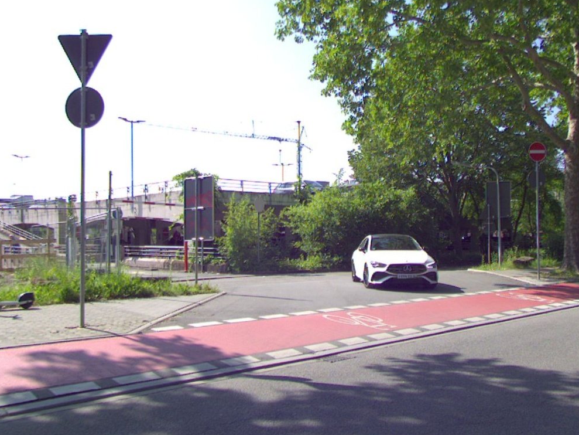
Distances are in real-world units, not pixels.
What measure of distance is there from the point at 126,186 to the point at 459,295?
23.5m

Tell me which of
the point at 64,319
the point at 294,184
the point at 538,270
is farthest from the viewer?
the point at 294,184

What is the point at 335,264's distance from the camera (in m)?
26.1

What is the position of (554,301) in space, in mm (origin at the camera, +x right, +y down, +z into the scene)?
(6124, 1876, 13789)

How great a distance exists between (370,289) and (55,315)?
7857 mm

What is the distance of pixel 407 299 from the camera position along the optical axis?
12.7m

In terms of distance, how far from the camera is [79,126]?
8443 millimetres

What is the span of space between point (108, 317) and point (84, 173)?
2386 millimetres

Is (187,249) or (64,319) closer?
(64,319)

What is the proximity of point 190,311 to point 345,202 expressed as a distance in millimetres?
17697

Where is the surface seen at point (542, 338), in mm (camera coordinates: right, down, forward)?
(3794, 1752, 8903)

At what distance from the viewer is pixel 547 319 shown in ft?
35.9

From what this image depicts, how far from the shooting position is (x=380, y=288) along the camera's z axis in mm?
14992

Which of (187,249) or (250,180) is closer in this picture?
(187,249)

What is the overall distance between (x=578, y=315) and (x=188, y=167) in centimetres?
2040

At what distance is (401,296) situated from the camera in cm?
1327

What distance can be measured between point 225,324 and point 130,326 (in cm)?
143

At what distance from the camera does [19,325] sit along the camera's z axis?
8.46 meters

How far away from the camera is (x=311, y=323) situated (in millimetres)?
9417

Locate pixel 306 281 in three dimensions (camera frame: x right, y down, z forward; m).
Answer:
(0.50, 1.90, 17.84)

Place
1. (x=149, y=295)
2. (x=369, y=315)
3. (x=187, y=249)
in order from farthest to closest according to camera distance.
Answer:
1. (x=187, y=249)
2. (x=149, y=295)
3. (x=369, y=315)

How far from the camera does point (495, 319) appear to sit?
10.9 metres

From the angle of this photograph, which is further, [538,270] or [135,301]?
[538,270]
